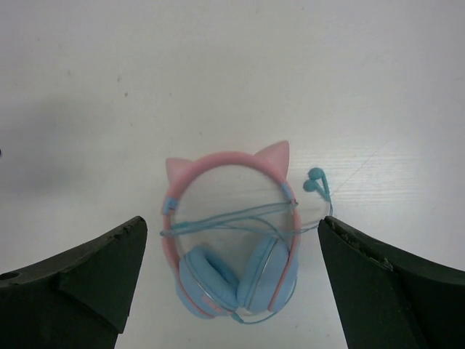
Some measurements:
Discarding the one that sits lower in the picture, which of the pink headband located at x=270, y=160 or the ear cup located at x=267, y=262 is kept?
1. the pink headband
2. the ear cup
1. the pink headband
If objects in the photo were listed from top to bottom, which of the pink headband located at x=270, y=160 or the headphones located at x=211, y=291 would come earlier?
1. the headphones
2. the pink headband
2. the pink headband
